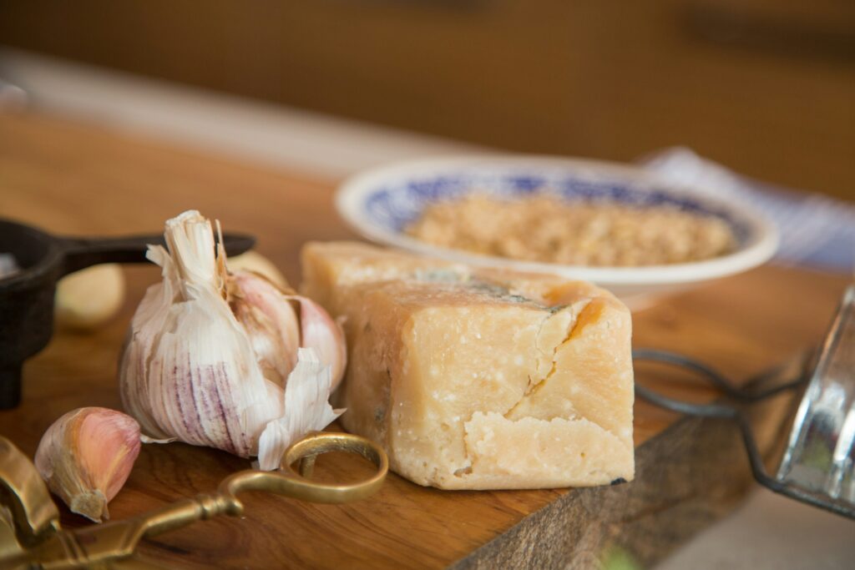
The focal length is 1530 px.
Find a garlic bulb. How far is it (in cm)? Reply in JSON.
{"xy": [224, 351], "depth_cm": 36.1}
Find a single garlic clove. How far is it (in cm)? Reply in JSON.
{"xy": [265, 323], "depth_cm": 38.1}
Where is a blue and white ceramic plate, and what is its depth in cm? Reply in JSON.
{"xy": [555, 176], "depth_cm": 63.4}
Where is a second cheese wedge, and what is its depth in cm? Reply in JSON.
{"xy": [479, 368], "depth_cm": 36.7}
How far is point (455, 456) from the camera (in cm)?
36.7
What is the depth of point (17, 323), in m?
0.38
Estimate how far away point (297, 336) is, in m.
0.39
